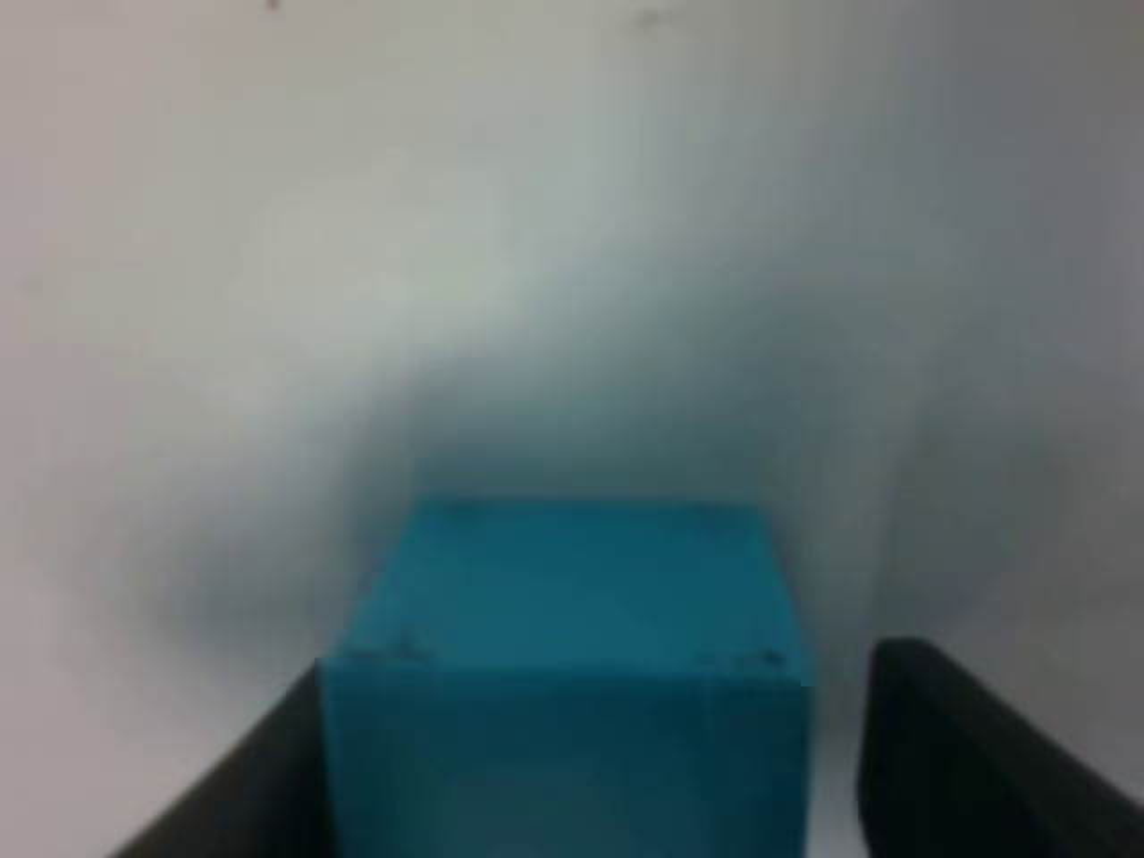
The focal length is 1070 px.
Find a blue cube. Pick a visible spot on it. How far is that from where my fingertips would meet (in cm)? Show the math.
Where the fingertips would meet: at (610, 712), depth ≈ 12.0 cm
Blue cube: at (572, 680), depth ≈ 9.0 cm
Ahead = object depth − fingertip depth = 9.0 − 12.0 = -3.0 cm
Right of the fingertips ≈ -0.4 cm
Down from the fingertips ≈ -1.0 cm
Total distance = √(ahead² + right² + down²) = √((-3.0)² + (-0.4)² + (-1.0)²) = 3.2 cm
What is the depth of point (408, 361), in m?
0.117
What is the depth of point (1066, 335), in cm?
11.1
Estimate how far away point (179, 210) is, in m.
0.114
